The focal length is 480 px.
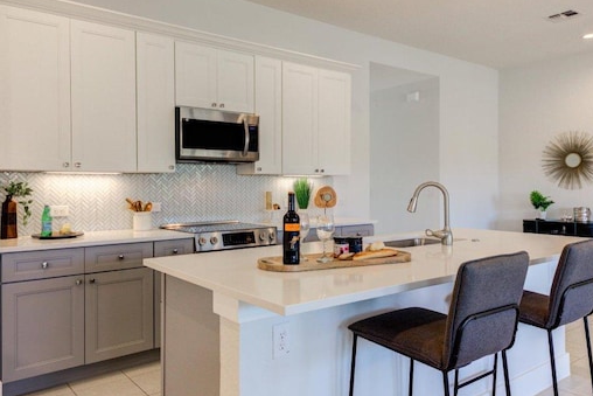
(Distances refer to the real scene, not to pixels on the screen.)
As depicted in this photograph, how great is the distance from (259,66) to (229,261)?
2504 mm

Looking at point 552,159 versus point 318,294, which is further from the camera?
point 552,159

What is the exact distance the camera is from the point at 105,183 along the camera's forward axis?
3685mm

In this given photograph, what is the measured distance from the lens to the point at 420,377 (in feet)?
7.60

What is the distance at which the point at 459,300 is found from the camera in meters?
1.66

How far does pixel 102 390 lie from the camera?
2934 mm

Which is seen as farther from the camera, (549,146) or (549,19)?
(549,146)

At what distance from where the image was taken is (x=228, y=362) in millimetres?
1687

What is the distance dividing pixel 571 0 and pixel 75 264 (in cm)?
491

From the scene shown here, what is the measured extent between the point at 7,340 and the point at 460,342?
2484 mm

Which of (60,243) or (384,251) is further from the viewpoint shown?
(60,243)

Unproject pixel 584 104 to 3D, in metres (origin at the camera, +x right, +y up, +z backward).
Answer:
(3.83, 1.24, -6.50)

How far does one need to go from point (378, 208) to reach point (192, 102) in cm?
451

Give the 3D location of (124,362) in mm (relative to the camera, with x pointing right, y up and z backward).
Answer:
(-1194, -1140, -3271)

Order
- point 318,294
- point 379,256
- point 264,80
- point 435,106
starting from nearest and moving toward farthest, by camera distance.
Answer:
point 318,294
point 379,256
point 264,80
point 435,106

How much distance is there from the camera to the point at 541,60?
681cm

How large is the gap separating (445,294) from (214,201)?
239cm

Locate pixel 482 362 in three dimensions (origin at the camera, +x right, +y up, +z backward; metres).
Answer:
(1.03, -0.91, -2.68)

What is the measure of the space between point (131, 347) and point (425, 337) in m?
2.17

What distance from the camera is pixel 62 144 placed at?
3152mm

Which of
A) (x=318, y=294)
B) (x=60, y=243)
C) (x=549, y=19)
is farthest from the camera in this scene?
(x=549, y=19)

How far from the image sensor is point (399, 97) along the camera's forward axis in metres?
7.17

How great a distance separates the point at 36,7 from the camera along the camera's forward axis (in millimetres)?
3022
